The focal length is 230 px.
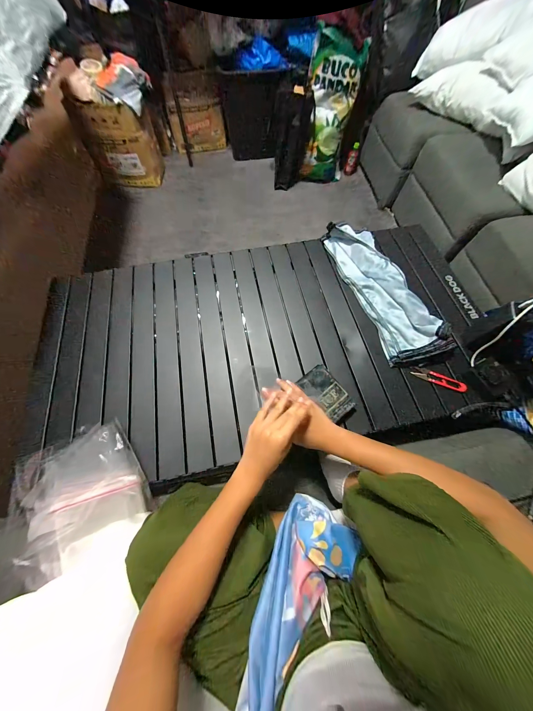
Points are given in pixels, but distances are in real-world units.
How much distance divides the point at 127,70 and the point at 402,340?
188.0cm

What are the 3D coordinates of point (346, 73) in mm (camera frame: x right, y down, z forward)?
(393, -1393, 1126)

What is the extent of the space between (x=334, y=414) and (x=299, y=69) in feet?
6.022

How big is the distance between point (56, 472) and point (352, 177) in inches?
83.04

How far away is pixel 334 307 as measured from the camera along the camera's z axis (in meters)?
0.649

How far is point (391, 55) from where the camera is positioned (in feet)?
3.785

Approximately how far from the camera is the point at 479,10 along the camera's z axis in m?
0.962

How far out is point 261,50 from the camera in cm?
122.6

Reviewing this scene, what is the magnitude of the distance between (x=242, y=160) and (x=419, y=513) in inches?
85.53

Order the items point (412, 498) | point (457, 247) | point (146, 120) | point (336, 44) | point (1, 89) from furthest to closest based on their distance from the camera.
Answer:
point (146, 120), point (336, 44), point (457, 247), point (1, 89), point (412, 498)

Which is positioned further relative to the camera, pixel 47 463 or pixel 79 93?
pixel 79 93

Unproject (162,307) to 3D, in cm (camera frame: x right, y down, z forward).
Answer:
(-28.8, -13.4, 63.3)

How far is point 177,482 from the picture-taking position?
0.468 metres

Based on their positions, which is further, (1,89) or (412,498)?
(1,89)

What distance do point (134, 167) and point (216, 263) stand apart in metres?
1.313

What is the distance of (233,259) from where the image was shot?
704mm

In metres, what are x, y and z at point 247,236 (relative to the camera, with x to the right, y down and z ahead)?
(-0.107, -0.690, 1.324)

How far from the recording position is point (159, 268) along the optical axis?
692 mm

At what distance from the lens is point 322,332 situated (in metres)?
0.605

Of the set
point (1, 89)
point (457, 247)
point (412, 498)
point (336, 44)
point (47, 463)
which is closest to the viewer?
point (412, 498)

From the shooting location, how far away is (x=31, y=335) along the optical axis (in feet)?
2.002

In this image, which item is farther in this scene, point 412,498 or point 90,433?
point 90,433

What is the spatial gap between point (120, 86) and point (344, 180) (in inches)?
53.75
